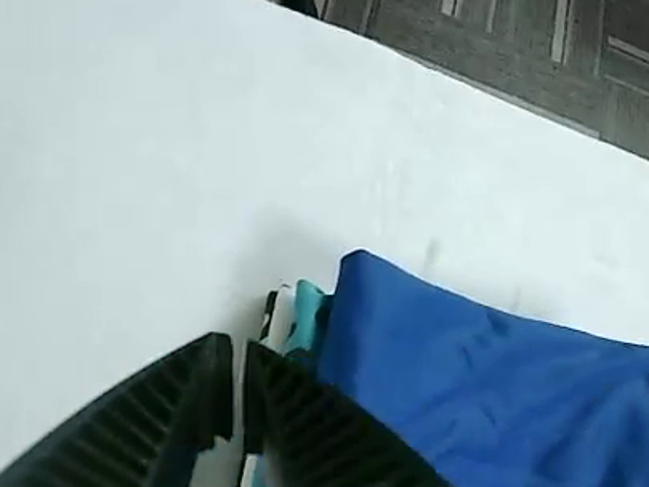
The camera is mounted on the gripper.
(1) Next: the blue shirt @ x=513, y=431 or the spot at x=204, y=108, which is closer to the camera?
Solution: The blue shirt @ x=513, y=431 is in front.
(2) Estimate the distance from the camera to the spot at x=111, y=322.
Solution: About 30.4 centimetres from the camera.
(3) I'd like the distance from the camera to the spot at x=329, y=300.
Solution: Looks like 29.6 centimetres.
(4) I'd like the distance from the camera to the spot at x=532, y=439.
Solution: 28.6 centimetres, roughly.
